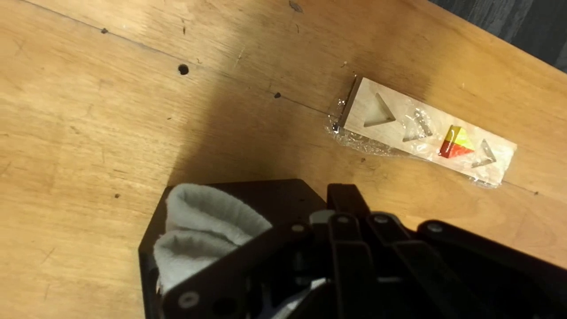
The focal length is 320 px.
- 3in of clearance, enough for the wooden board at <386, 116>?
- Yes.
